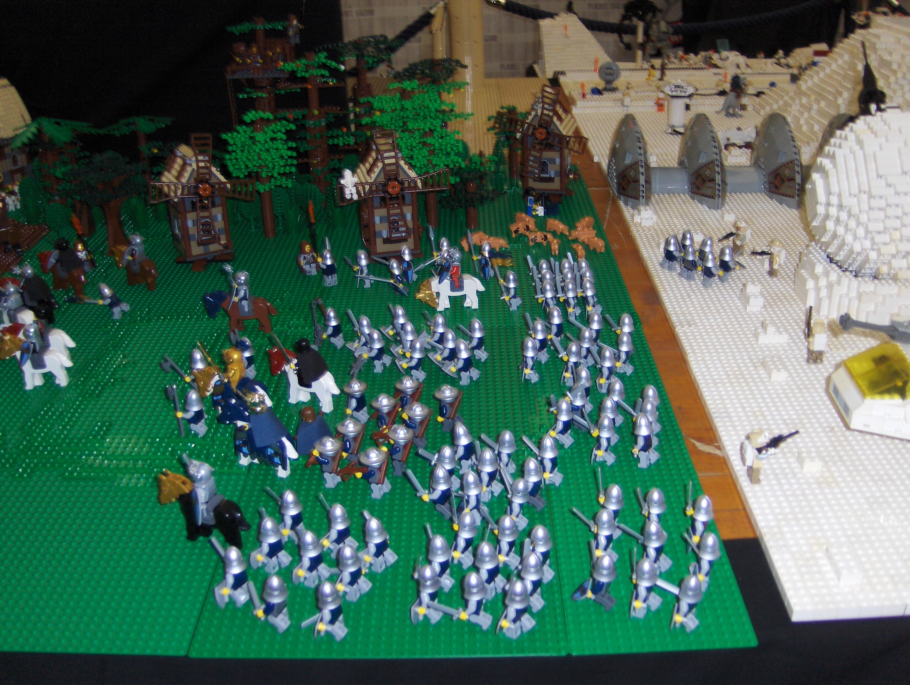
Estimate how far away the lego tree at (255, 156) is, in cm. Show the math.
Edge pixels: (260, 110), (261, 193)
Actual size: about 11.6 cm
Apparent size = sqrt((261 - 260)^2 + (193 - 110)^2) = 83 px
Focal length: about 920 px
Distance = focal length * actual size / apparent size = 920 * 11.6 / 83 = 128.6 cm
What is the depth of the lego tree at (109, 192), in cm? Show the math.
Edge pixels: (70, 167), (128, 242)
Actual size: about 12.9 cm
Apparent size = sqrt((128 - 70)^2 + (242 - 167)^2) = 95 px
Distance = focal length * actual size / apparent size = 920 * 12.9 / 95 = 124.9 cm
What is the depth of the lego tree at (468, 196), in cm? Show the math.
Edge pixels: (489, 156), (453, 208)
Actual size: about 9.1 cm
Apparent size = sqrt((489 - 453)^2 + (208 - 156)^2) = 63 px
Distance = focal length * actual size / apparent size = 920 * 9.1 / 63 = 132.9 cm
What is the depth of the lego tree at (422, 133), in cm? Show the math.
Edge pixels: (366, 115), (466, 115)
Actual size: about 14.2 cm
Apparent size = 466 - 366 = 100 px
Distance = focal length * actual size / apparent size = 920 * 14.2 / 100 = 130.6 cm
